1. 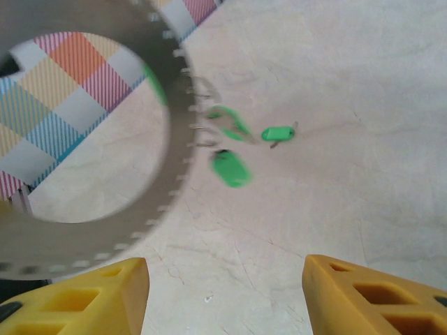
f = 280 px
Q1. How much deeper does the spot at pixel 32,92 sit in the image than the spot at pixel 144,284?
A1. Approximately 19.8 in.

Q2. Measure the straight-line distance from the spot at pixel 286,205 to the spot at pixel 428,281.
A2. Around 5.6 in, point to point.

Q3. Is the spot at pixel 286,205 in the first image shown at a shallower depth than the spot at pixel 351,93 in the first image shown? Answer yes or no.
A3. Yes

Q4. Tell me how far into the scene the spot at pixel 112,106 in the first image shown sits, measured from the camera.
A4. It's roughly 28.2 in from the lens.

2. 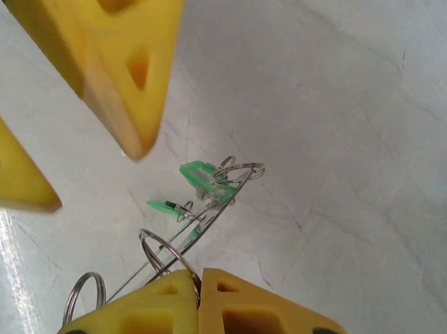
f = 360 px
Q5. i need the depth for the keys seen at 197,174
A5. It's roughly 12.1 in from the lens.

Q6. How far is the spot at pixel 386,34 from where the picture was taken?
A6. I'd say 14.4 in.

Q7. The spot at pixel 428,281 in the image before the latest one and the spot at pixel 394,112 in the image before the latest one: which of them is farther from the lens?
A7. That's the spot at pixel 394,112 in the image before the latest one.

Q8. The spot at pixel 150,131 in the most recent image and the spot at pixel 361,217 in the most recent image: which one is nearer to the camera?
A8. The spot at pixel 150,131 in the most recent image is closer to the camera.

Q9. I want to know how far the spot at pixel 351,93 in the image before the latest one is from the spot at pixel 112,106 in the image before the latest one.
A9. 22.9 in

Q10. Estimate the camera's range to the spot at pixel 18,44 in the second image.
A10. Approximately 11.7 in.

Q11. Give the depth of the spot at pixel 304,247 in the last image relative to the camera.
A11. Roughly 12.4 in from the viewpoint.

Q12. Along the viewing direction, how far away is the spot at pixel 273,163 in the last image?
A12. Approximately 12.7 in.

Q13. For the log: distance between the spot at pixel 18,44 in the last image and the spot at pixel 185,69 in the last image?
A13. Somewhere around 5.9 in.

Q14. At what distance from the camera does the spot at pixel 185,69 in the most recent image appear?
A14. Its depth is about 12.7 in.

